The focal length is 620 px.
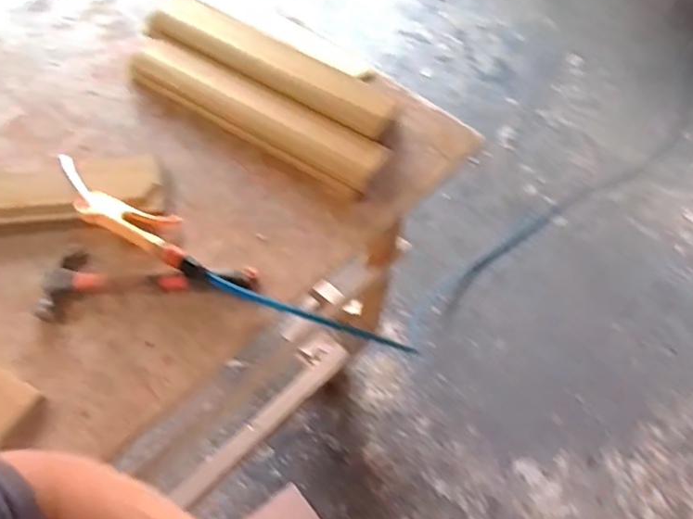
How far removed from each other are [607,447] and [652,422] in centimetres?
13.5

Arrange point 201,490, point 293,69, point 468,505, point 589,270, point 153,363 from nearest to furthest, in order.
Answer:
1. point 153,363
2. point 293,69
3. point 201,490
4. point 468,505
5. point 589,270

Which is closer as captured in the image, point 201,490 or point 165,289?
point 165,289

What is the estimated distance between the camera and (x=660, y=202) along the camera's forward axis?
200.4cm

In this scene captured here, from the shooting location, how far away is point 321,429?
1.53m

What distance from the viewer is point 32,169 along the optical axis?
0.92 m

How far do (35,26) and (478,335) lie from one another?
130.6 cm

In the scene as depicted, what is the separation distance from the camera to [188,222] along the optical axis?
3.036 feet

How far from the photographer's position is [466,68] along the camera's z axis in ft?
7.70

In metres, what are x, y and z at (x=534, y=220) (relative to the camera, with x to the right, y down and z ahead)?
(0.576, -0.121, 1.906)

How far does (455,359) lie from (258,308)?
1046mm

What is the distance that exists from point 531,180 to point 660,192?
0.41m

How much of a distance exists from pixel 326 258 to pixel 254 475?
0.81 metres

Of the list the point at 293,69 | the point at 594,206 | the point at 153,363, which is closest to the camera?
the point at 153,363

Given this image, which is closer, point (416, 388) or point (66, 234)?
point (66, 234)

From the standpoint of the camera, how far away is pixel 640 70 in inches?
97.20

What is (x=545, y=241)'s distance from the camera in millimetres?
1871

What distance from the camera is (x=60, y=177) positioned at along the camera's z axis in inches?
35.75

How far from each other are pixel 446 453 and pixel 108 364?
92.2 centimetres

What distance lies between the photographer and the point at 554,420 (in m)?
1.60

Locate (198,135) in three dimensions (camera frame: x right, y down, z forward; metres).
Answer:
(-0.244, -0.203, 1.025)

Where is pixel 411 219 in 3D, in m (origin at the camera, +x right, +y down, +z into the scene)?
(0.192, -0.119, 1.839)

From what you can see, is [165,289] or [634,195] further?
[634,195]
